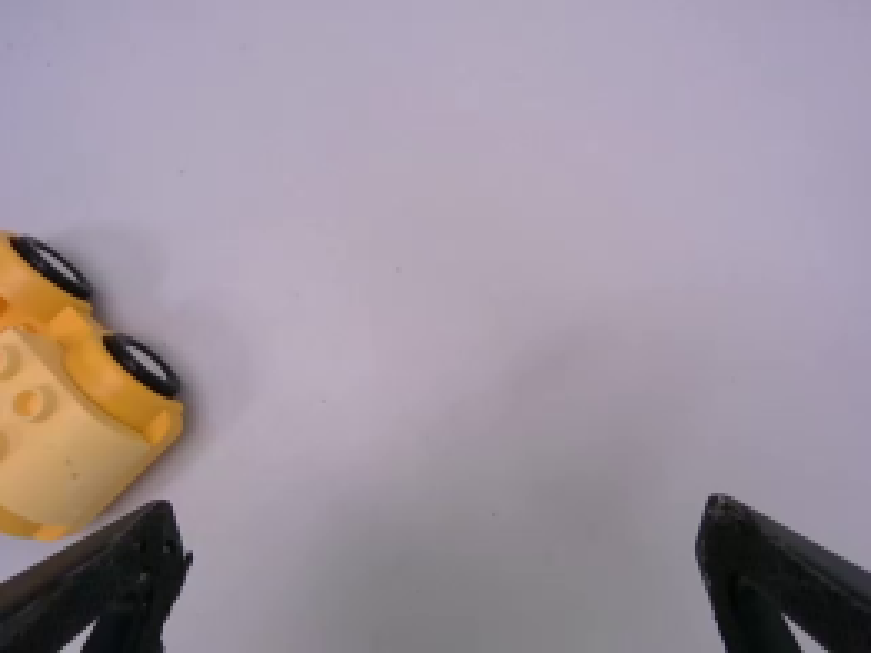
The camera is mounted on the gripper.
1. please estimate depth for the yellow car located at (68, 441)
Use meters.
approx. 0.141 m
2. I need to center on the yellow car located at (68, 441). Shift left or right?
left
